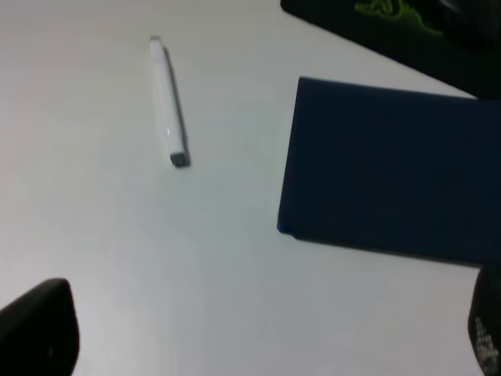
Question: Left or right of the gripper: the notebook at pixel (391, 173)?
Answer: Right.

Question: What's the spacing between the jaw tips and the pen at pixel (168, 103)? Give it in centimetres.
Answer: 33.1 cm.

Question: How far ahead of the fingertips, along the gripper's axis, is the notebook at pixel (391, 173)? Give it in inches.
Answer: 10.6 in.

